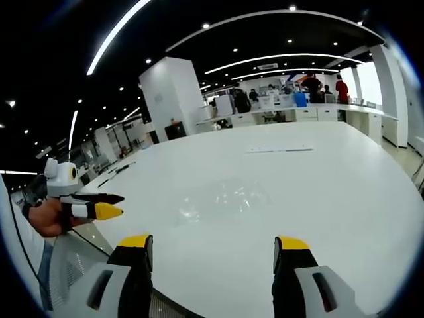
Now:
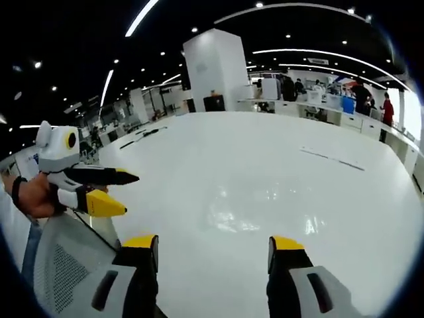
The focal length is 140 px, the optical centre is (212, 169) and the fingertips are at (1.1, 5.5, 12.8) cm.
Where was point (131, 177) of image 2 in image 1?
[118, 198]
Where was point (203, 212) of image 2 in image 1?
[181, 222]
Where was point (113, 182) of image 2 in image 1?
[108, 202]
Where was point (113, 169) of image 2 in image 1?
[105, 194]
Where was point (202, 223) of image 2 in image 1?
[181, 232]
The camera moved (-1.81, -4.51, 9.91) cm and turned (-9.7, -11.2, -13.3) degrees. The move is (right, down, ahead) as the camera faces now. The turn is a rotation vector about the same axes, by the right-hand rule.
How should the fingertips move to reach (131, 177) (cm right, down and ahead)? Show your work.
Same point in image 1: (118, 198)
Lens distortion: too large to triangulate
Depth ≈ 22.9 cm
Right of the camera ≈ -15.1 cm
Down from the camera ≈ 1.5 cm
From the fingertips = (right, down, depth) − fingertips = (-15.1, 1.5, 22.9) − (1.1, 5.5, 12.8) = (-16.2, -4.0, 10.1) cm
Between the fingers? no
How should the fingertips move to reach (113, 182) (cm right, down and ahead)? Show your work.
Same point in image 1: (108, 202)
Lens distortion: too large to triangulate
Depth ≈ 20.5 cm
Right of the camera ≈ -17.7 cm
Down from the camera ≈ 2.4 cm
From the fingertips = (right, down, depth) − fingertips = (-17.7, 2.4, 20.5) − (1.1, 5.5, 12.8) = (-18.8, -3.1, 7.7) cm
Between the fingers? no
